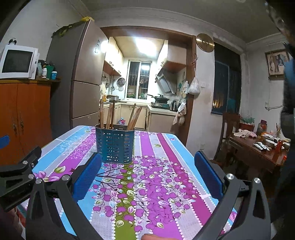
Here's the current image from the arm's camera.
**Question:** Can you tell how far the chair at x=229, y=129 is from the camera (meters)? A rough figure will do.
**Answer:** 1.6 m

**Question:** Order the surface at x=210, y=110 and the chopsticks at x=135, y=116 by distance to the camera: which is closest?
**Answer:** the chopsticks at x=135, y=116

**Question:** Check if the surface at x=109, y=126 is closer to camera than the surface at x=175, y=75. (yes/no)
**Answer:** yes

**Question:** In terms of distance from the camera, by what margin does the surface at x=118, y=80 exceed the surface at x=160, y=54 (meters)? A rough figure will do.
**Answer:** 0.8 m

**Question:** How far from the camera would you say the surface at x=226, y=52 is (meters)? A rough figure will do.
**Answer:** 1.5 m

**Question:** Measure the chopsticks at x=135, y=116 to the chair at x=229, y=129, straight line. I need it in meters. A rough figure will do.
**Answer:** 1.9 m

